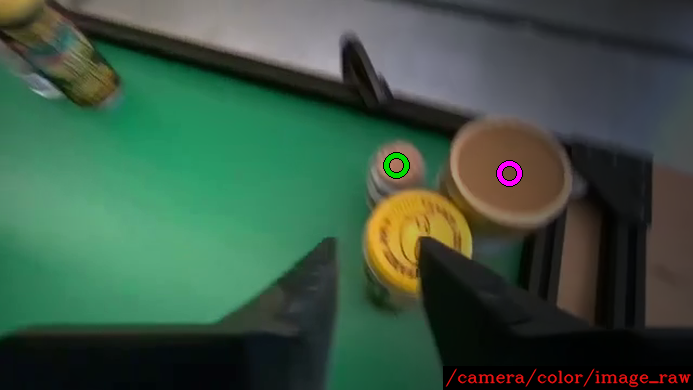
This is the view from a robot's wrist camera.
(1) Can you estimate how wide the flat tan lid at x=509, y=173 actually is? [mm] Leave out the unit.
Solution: 58
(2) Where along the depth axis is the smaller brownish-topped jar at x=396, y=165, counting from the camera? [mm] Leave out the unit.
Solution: 235
